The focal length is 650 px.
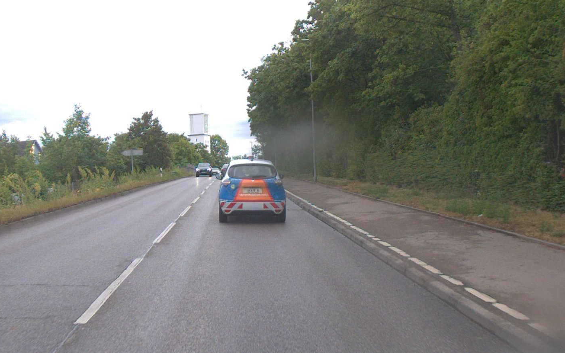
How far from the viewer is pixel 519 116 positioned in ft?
49.6

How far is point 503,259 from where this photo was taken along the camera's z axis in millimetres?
9007

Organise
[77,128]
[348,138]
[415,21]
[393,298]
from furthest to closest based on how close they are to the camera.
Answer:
[77,128], [348,138], [415,21], [393,298]

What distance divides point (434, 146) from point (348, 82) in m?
13.0

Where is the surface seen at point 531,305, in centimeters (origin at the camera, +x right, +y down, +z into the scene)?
(239, 117, 637)

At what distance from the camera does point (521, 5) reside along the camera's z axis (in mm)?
15286

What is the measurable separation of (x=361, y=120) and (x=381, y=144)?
11.4 ft

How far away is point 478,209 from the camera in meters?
14.5

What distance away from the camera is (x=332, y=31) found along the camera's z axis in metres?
30.6

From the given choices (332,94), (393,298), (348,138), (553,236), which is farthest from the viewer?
(348,138)

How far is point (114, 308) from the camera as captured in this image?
22.7ft

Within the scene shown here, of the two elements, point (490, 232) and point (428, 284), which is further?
point (490, 232)

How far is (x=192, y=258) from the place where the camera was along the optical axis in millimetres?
10096

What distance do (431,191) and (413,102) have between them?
8425 millimetres

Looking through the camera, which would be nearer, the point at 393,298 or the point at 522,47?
the point at 393,298

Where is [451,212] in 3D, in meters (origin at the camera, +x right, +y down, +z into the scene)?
(3.82, 0.76, 14.92)

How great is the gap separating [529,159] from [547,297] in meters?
8.97

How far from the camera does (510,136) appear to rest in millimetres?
15713

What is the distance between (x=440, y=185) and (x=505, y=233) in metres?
9.90

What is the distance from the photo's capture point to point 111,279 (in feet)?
27.3

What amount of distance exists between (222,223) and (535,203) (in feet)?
23.8

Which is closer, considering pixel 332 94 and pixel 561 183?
pixel 561 183

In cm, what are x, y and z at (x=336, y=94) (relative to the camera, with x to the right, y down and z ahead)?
(295, -435, 3590)
